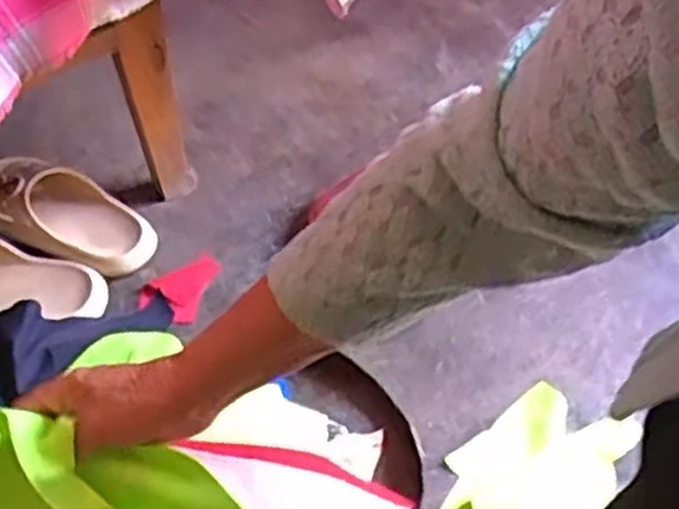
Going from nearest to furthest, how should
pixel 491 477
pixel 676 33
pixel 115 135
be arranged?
pixel 676 33, pixel 491 477, pixel 115 135

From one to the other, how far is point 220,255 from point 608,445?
0.431 m

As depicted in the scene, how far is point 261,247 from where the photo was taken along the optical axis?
3.104ft

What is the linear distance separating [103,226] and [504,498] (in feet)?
1.584

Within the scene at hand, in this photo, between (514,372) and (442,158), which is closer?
(442,158)

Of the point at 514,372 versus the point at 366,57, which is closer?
the point at 514,372

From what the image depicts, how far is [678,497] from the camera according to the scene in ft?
1.154

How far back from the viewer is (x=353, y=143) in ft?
3.372

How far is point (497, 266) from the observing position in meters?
0.454

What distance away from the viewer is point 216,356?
1.630 feet

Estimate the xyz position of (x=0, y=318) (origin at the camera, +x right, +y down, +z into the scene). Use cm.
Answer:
(-31.9, 6.0, 82.1)

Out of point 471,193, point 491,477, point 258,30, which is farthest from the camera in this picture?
point 258,30

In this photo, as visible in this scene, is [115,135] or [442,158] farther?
[115,135]

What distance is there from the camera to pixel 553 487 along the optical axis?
2.522ft

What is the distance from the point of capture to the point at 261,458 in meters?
0.684

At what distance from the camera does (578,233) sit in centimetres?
39.6

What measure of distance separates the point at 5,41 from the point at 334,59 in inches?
22.78

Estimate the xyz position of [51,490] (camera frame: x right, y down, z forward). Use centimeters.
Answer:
(-16.4, 13.4, 49.3)

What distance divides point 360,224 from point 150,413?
0.537 ft

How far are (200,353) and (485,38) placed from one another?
31.46 inches

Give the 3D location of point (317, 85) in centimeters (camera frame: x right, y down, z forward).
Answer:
(-2.8, -20.6, 108.4)

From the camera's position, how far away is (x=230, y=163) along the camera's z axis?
3.351 feet

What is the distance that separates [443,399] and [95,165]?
1.574 feet
